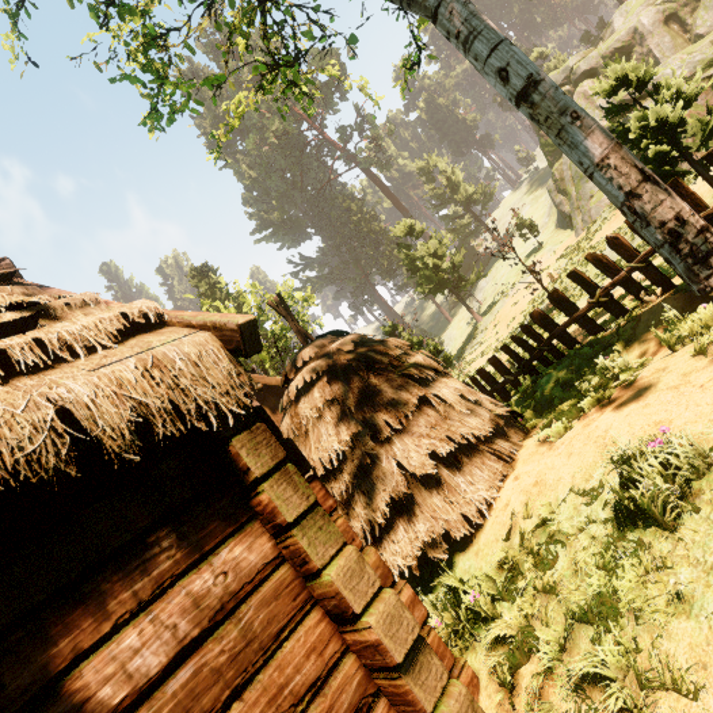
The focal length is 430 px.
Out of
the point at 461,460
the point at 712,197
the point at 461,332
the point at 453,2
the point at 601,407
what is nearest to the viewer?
the point at 601,407

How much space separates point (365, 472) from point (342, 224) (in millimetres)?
66589

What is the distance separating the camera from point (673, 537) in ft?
8.80

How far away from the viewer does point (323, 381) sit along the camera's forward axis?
552 cm

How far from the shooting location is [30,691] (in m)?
2.16

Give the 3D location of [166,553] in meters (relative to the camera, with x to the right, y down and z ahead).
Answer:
(-1.20, 1.24, 2.75)

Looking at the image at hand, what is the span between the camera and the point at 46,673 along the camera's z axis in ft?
7.30

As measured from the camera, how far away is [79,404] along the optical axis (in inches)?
100

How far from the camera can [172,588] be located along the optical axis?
2693 mm

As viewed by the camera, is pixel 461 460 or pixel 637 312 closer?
pixel 461 460

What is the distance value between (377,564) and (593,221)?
30688 mm

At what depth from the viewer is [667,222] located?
5.61m

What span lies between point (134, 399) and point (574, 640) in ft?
10.6

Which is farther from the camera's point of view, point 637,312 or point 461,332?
point 461,332

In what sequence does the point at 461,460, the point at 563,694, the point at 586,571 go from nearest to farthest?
the point at 563,694 → the point at 586,571 → the point at 461,460

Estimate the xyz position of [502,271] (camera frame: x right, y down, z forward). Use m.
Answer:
(16.22, -9.45, 48.00)

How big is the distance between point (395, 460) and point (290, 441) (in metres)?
1.71

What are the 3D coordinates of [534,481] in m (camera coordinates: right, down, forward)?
(1.80, 1.26, 4.39)

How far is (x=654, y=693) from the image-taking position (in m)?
2.19

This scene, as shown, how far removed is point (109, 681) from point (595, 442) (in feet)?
13.2

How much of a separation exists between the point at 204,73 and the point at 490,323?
7381 cm

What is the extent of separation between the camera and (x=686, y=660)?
2.17 meters

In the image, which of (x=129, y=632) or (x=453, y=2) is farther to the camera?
(x=453, y=2)
